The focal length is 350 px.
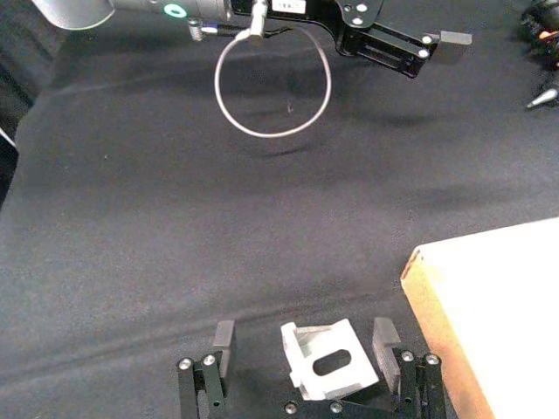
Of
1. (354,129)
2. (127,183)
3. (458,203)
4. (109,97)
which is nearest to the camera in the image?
(458,203)

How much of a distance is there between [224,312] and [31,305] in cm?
12.0

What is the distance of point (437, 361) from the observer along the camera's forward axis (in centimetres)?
13.0

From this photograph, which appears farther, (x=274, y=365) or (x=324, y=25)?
(x=324, y=25)

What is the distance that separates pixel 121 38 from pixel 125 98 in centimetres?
11.7

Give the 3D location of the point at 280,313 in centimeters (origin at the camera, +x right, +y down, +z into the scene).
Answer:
(0.1, 6.1, 20.3)

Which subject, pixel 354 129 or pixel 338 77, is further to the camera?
pixel 338 77

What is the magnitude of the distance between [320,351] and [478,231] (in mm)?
137

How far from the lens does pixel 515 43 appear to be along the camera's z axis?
14.24 inches

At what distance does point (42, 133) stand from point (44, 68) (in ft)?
1.694

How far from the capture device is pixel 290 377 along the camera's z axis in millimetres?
182

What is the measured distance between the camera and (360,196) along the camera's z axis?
0.825ft

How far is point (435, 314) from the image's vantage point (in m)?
0.174

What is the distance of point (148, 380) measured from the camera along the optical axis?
0.603ft

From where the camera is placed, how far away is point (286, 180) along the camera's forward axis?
263 millimetres

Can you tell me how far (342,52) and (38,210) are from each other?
0.244m

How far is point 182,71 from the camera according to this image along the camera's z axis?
0.352m

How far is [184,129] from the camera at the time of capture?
0.983 feet

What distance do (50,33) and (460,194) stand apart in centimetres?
77.9

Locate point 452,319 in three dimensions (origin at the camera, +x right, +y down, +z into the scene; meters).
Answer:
(0.081, 0.052, 0.161)

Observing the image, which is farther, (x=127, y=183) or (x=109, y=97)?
(x=109, y=97)

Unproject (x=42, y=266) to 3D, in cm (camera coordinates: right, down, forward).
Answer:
(-15.7, 3.7, 22.6)

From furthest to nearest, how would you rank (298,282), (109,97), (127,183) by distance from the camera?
(109,97) → (127,183) → (298,282)
